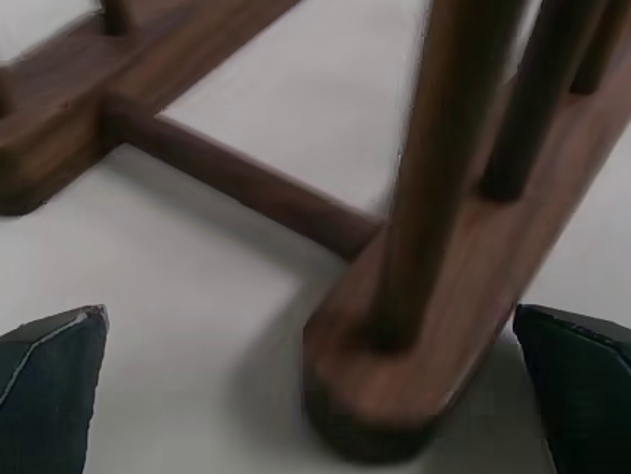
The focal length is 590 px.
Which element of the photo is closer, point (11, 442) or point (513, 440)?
point (11, 442)

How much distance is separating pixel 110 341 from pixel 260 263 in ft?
0.106

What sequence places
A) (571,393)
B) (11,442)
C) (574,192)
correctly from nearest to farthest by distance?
(11,442), (571,393), (574,192)

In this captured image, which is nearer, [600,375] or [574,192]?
[600,375]

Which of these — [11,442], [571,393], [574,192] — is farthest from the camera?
[574,192]

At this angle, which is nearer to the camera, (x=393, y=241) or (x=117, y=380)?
(x=393, y=241)

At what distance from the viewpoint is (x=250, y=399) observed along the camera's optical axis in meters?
0.096

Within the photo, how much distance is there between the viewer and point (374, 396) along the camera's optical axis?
3.22 inches

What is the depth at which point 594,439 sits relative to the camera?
0.080m

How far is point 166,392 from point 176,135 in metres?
0.055

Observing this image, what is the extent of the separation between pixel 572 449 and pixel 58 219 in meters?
0.105

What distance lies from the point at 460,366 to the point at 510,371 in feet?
0.075

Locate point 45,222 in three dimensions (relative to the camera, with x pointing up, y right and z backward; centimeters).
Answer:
(0.3, -5.8, -12.1)

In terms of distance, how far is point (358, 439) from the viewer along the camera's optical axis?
0.085 meters

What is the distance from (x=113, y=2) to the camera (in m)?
0.136

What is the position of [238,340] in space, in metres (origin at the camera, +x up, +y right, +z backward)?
(-0.019, -0.014, -0.103)

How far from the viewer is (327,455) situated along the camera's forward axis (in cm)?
9.1

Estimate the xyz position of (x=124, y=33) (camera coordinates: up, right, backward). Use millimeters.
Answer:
(50, -46, -141)

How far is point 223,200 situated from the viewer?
0.126 m

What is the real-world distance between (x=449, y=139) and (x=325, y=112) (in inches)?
3.59

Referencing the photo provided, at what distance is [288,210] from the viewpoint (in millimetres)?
114

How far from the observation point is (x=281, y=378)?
3.91 inches

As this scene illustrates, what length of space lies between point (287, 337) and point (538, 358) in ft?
0.137
